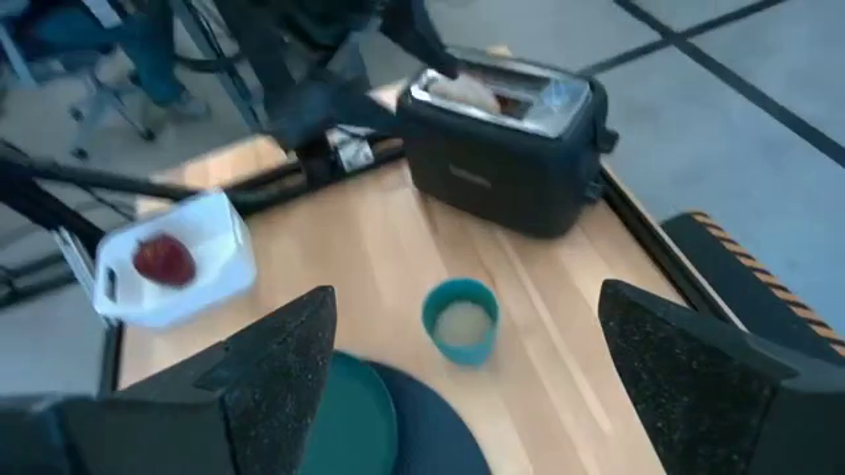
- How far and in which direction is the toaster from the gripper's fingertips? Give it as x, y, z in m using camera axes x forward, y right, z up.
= (0.375, 0.086, 0.101)
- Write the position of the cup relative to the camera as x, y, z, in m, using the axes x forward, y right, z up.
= (0.465, 0.041, -0.057)
